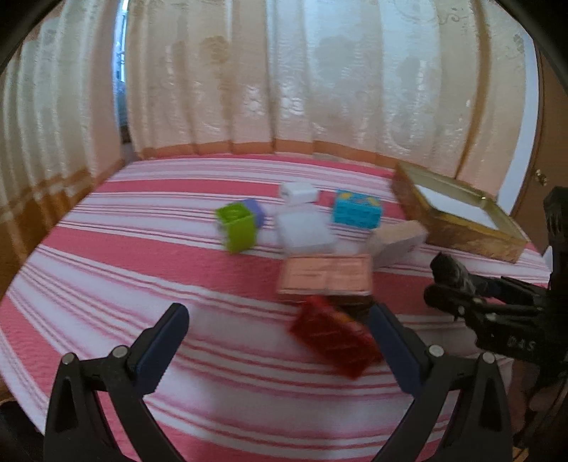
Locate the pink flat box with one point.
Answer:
[325, 275]

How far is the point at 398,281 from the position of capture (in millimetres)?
202

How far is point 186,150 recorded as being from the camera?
47.1 centimetres

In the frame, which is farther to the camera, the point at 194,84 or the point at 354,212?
the point at 194,84

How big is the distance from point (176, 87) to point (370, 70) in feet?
1.372

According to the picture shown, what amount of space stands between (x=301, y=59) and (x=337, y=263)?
394 mm

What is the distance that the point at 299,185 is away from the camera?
30.6 cm

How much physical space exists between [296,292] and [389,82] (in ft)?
1.600

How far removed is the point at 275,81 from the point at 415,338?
45.9 cm

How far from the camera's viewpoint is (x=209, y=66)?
335 millimetres

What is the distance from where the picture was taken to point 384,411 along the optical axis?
0.350 ft

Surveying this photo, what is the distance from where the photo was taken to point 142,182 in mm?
363

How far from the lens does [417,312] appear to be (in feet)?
0.565

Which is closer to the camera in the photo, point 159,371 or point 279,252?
point 159,371

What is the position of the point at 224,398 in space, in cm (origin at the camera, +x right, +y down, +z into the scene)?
(-3.7, 10.6, 11.7)

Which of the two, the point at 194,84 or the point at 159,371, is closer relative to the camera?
the point at 159,371

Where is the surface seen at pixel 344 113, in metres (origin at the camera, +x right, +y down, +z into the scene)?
(0.146, -0.285, 0.401)

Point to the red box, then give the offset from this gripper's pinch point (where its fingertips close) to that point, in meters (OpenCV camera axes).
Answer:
[333,340], offset (0.039, 0.033, 0.005)

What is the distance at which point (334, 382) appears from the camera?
129 mm
